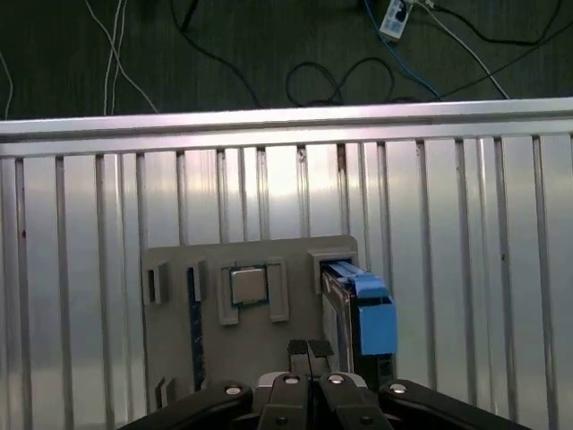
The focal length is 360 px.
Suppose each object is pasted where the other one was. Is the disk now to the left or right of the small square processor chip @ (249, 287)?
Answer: left
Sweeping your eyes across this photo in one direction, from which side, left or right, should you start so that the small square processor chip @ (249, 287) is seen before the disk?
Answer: left
